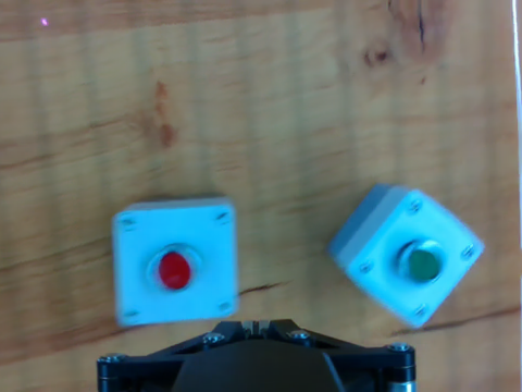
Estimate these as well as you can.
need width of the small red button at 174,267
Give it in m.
0.020 metres
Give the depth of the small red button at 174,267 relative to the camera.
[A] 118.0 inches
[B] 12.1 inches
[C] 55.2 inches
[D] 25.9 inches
[B]
